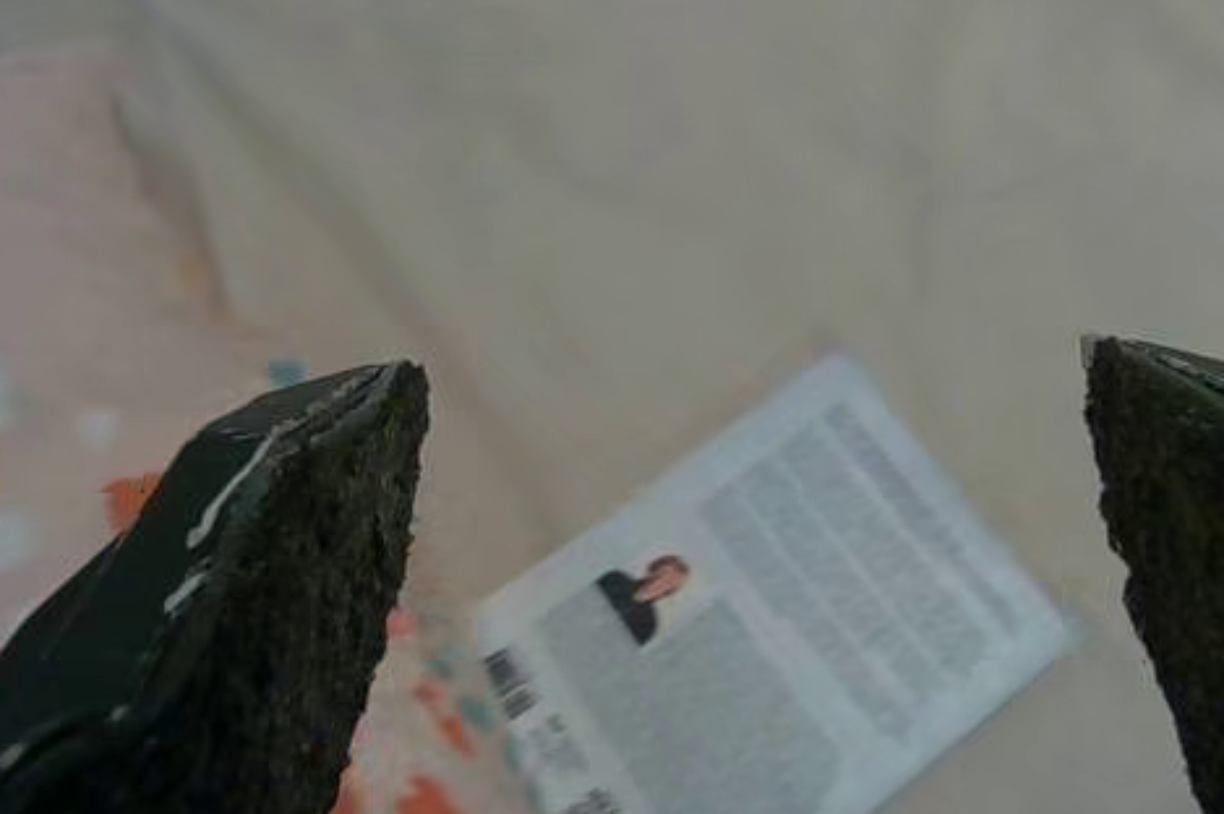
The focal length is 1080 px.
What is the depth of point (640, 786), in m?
0.38
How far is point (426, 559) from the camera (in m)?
0.45
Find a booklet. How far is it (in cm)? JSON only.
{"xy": [773, 635], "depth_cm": 40.4}
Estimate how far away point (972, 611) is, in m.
0.40
